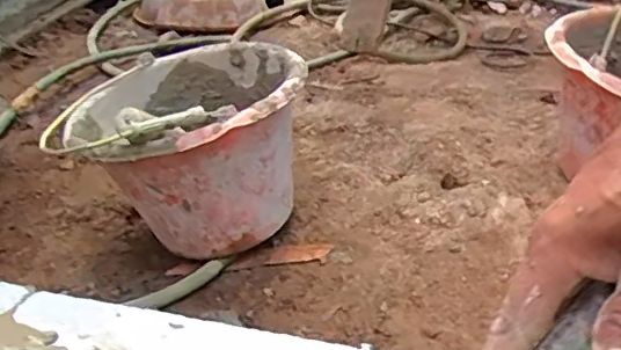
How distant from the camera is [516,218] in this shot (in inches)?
34.18

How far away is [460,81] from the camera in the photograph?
1291 millimetres

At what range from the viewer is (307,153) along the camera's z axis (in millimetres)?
1088

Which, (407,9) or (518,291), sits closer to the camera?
(518,291)

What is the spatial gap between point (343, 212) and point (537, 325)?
65.3cm

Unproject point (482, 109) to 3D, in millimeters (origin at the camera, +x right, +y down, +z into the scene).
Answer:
(311, -118, 1190)

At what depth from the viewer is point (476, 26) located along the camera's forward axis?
5.265ft

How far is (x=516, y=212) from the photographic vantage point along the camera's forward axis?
0.878 m

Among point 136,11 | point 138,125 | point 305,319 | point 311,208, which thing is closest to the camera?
point 138,125

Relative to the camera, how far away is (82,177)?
3.385ft

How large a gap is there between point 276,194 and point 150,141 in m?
0.188

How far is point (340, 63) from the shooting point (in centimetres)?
139.0

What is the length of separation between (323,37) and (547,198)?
0.774 meters

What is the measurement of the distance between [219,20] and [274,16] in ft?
0.456

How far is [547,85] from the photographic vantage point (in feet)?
4.051

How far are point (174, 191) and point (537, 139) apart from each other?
0.616m

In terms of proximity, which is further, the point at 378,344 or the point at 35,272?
the point at 35,272

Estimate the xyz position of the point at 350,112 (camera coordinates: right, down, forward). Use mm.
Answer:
(73, -113, 1196)

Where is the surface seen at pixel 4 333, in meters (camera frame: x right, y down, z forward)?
(-0.224, 0.115, 0.480)

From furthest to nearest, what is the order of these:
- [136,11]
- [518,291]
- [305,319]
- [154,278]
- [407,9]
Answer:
[136,11]
[407,9]
[154,278]
[305,319]
[518,291]

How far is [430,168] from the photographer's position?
3.301 ft

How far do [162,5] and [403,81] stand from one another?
72.2 cm

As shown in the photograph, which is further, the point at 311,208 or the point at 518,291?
the point at 311,208
